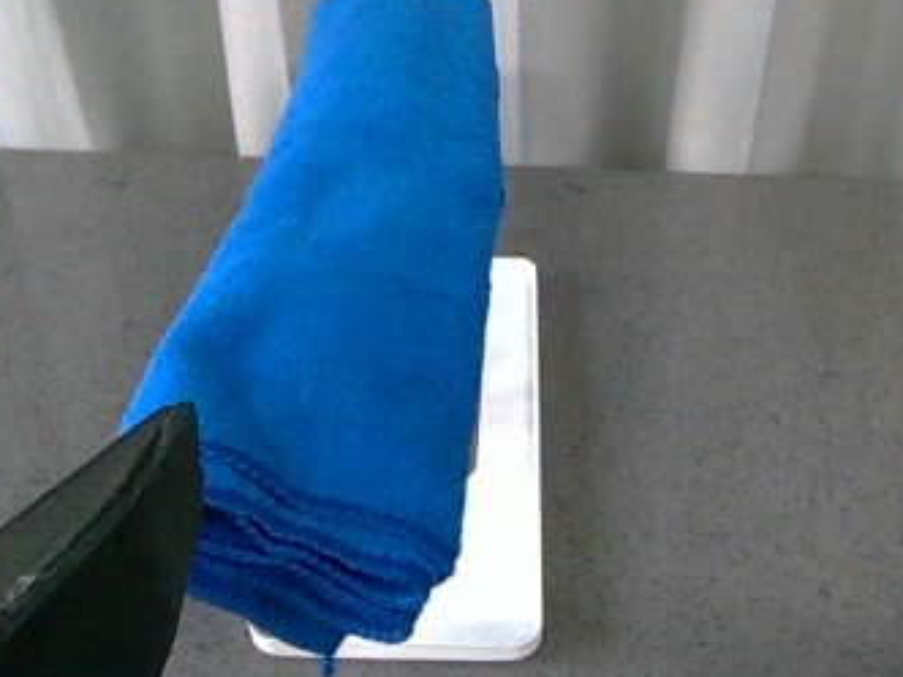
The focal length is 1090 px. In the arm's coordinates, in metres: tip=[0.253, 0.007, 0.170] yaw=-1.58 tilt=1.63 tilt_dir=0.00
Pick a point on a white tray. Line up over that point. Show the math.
White tray: pixel (496, 509)
Spot straight below the gripper: below the image
Error right in the image ≈ -0.019 m
Error up in the image ≈ 0.271 m
Image right, in the arm's axes = (cos(yaw), sin(yaw)) = (cos(-1.58), sin(-1.58)) = (-0.009, -1.000)
Image up, in the arm's axes = (-sin(yaw), cos(yaw)) = (1.000, -0.009)
Move = error right × image right + error up × image up = -0.019 × (-0.009, -1.000) + 0.271 × (1.000, -0.009) = (0.271, 0.017) m
Goal = tip + move = (0.253, 0.007) + (0.271, 0.017) = (0.524, 0.024) m
Distance to move = √(0.271² + 0.017²) = 0.272 m
Already lined up (within 0.02 m)? 0.272 ≥ 0.02, so no
